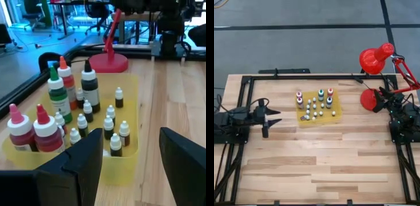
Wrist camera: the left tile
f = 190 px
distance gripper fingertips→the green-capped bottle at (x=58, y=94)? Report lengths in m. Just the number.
0.266
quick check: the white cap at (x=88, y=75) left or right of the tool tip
left
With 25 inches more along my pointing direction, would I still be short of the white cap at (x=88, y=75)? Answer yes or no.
No
